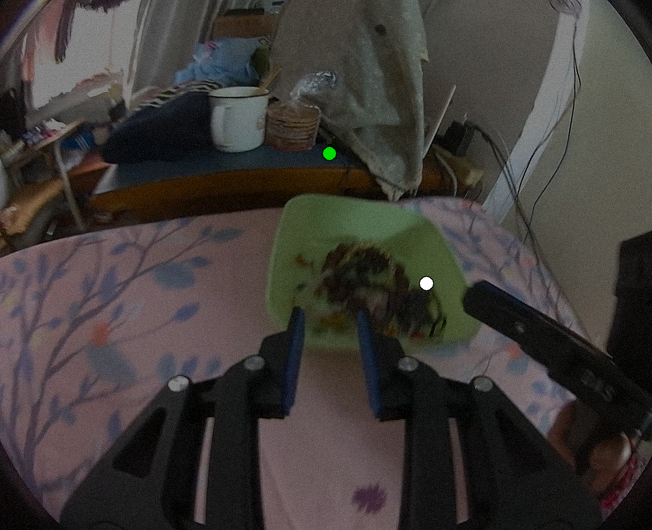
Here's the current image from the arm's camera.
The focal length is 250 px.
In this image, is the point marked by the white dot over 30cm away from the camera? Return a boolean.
False
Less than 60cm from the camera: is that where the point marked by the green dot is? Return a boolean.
True
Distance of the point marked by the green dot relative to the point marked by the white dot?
24.4cm.
